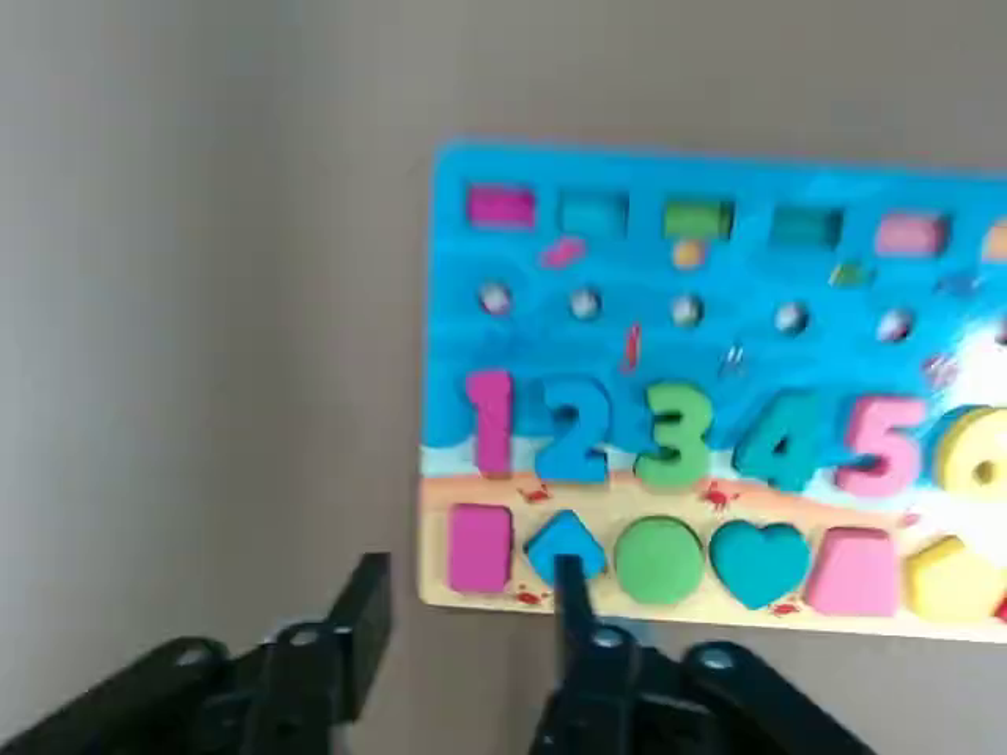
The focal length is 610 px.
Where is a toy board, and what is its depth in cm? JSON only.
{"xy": [715, 381], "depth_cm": 22.7}
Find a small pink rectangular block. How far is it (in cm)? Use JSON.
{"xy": [480, 534], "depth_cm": 23.6}
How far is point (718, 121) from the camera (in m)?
0.219
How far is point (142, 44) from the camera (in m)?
0.221
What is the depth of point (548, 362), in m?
0.228
